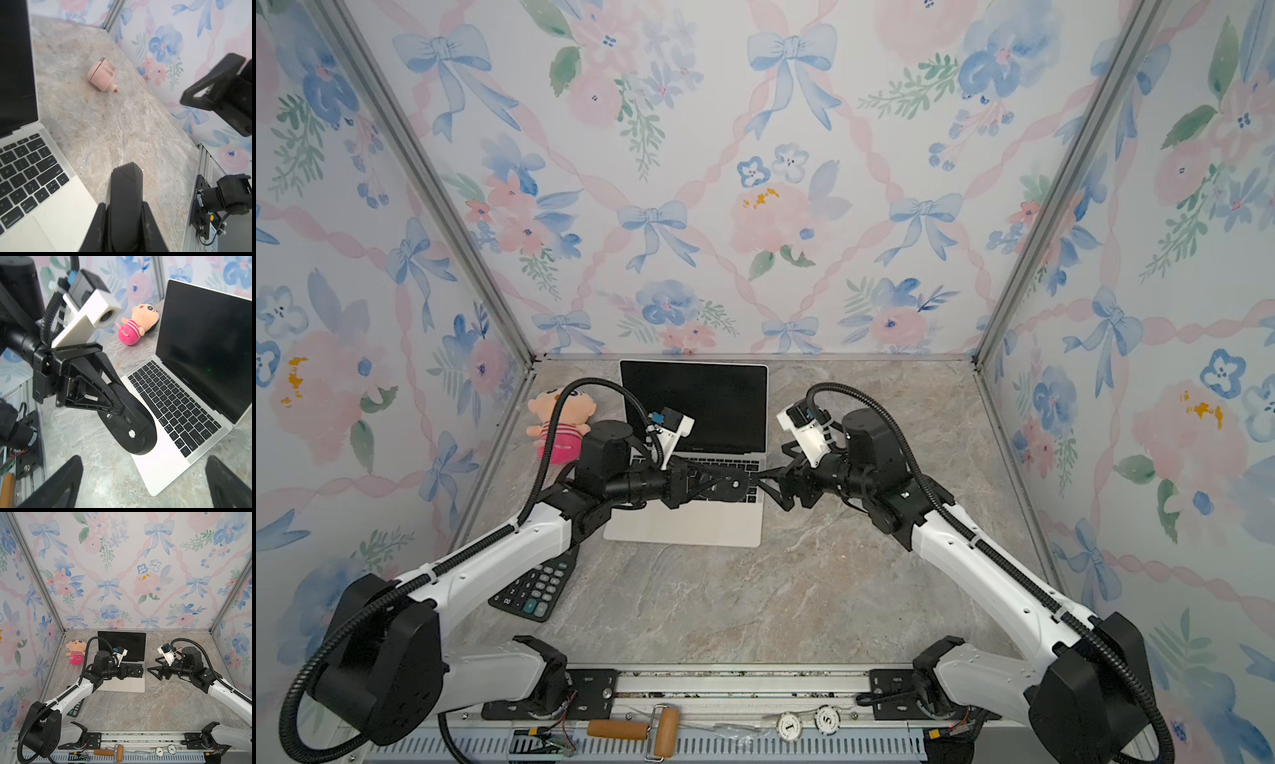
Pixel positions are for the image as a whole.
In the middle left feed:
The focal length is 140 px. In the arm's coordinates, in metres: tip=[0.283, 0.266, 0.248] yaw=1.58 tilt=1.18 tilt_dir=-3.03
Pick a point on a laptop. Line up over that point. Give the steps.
Laptop: at (162, 460)
Spot straight below the gripper: (176, 496)
Error right in the image ~ -0.022 m
Error up in the image ~ 0.057 m
Image right, in the arm's axes = (cos(yaw), sin(yaw)) = (cos(1.58), sin(1.58)) = (-0.009, 1.000)
Image up, in the arm's axes = (-sin(yaw), cos(yaw)) = (-1.000, -0.009)
Move = error right * image right + error up * image up = -0.022 * (-0.009, 1.000) + 0.057 * (-1.000, -0.009) = (-0.057, -0.023) m
Goal = tip + move = (0.283, 0.266) + (-0.057, -0.023) = (0.226, 0.243) m
Distance to move = sqrt((-0.057)**2 + (-0.023)**2) = 0.061 m
Lined up before moving (within 0.02 m)? 0.061 >= 0.02, so no
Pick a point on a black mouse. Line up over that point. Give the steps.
Black mouse: at (129, 429)
Spot straight below the gripper: (176, 496)
Error right in the image ~ -0.038 m
Error up in the image ~ 0.050 m
Image right, in the arm's axes = (cos(yaw), sin(yaw)) = (cos(1.58), sin(1.58)) = (-0.009, 1.000)
Image up, in the arm's axes = (-sin(yaw), cos(yaw)) = (-1.000, -0.009)
Move = error right * image right + error up * image up = -0.038 * (-0.009, 1.000) + 0.050 * (-1.000, -0.009) = (-0.050, -0.038) m
Goal = tip + move = (0.283, 0.266) + (-0.050, -0.038) = (0.233, 0.228) m
Distance to move = sqrt((-0.050)**2 + (-0.038)**2) = 0.063 m
Lined up before moving (within 0.02 m)? 0.063 >= 0.02, so no
